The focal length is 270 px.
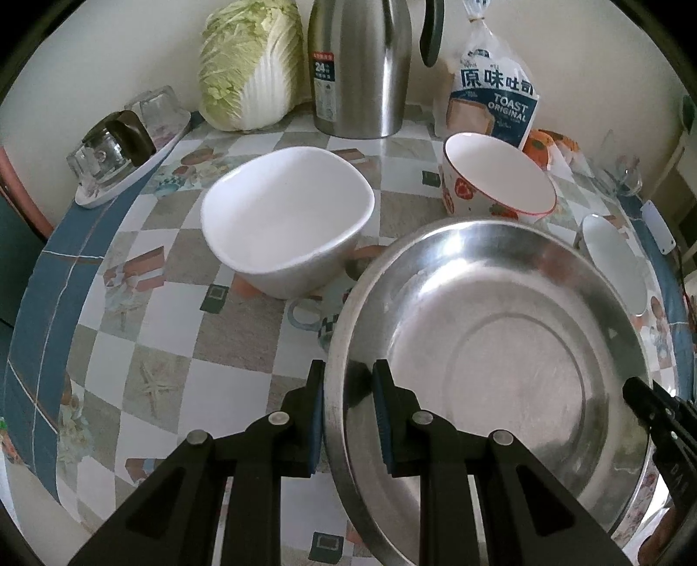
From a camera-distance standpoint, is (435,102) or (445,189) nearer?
(445,189)

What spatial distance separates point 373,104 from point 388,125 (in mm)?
38

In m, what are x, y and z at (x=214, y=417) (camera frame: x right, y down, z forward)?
(-0.091, 0.081, 0.155)

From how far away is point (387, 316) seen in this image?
14.1 centimetres

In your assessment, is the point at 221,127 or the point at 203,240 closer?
the point at 203,240

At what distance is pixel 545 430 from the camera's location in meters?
0.12

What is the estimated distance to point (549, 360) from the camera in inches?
5.52

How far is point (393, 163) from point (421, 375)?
235 mm

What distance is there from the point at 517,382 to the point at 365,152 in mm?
279

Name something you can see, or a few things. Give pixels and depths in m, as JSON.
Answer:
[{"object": "steel basin", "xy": [501, 348], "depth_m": 0.145}, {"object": "white bowl", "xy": [283, 217], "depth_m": 0.226}]

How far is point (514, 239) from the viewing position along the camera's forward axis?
0.15m

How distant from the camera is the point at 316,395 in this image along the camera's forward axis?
3.63 inches

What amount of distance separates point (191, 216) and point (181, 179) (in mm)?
86

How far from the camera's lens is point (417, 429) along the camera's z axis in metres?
0.07

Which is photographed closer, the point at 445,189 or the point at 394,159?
the point at 445,189

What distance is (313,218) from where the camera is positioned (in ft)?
0.74

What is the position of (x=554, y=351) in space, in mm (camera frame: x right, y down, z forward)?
(145, 36, 143)

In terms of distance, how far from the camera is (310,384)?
98 mm
